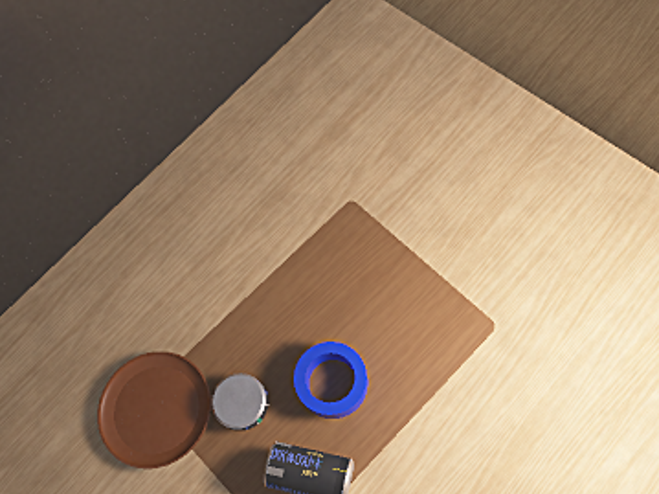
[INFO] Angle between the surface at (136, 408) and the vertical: 90 deg
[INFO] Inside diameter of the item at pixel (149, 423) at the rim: 6.9 inches
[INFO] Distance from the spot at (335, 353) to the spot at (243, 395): 6.1 inches
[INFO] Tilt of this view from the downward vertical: 22 deg
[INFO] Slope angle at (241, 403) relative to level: 0 deg
